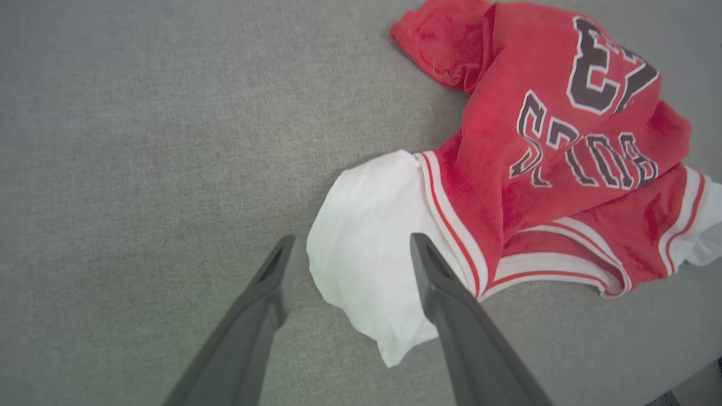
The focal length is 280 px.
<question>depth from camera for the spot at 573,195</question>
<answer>The spot at 573,195 sits about 21.7 centimeters away.</answer>
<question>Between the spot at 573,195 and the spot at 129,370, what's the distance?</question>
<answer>About 32.6 centimeters.</answer>
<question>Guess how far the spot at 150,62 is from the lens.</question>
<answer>Its depth is about 19.3 centimeters.</answer>
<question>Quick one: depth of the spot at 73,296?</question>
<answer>15.8 centimeters, roughly.</answer>
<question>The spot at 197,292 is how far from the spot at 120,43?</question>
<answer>Approximately 18.8 centimeters.</answer>
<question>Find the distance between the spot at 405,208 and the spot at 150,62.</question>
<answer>About 21.0 centimeters.</answer>
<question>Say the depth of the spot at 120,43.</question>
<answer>Roughly 19.0 centimeters from the viewpoint.</answer>
